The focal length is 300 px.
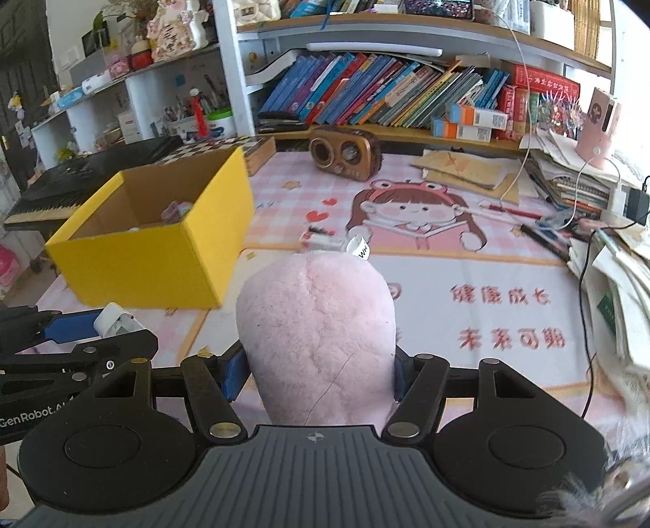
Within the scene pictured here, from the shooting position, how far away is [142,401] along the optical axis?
0.200ft

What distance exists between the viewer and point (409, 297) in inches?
12.78

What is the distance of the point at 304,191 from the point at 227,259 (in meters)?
0.229

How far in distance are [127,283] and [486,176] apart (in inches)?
25.02

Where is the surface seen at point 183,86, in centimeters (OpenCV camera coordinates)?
(-48.1, -67.7, 89.2)

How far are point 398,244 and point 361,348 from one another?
12.55 inches

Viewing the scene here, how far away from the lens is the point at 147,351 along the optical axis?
15.1 cm

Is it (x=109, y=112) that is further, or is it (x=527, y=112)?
(x=109, y=112)

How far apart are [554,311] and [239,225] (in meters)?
0.432

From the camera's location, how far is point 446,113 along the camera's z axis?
595 mm

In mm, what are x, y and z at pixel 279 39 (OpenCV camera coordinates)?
(-106, -710, 729)

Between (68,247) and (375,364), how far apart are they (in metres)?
0.372

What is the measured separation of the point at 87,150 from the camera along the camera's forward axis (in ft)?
3.015

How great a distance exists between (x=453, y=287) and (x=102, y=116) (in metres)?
1.425

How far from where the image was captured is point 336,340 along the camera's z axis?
0.322ft

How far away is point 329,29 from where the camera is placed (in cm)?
57.9

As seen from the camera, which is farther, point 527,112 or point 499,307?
point 527,112

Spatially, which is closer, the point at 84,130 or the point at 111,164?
the point at 111,164

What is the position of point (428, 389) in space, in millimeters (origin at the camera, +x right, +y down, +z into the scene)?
(30, 31, 72)

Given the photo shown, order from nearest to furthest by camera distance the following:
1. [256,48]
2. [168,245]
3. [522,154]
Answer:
[168,245] < [522,154] < [256,48]

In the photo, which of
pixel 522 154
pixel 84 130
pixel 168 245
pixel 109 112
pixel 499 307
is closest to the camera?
pixel 168 245

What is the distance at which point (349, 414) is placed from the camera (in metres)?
0.095

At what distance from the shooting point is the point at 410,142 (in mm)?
649
